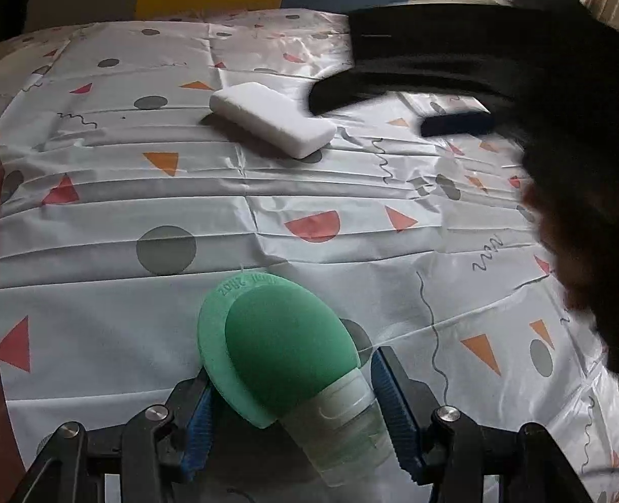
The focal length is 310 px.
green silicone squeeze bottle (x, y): (286, 351)
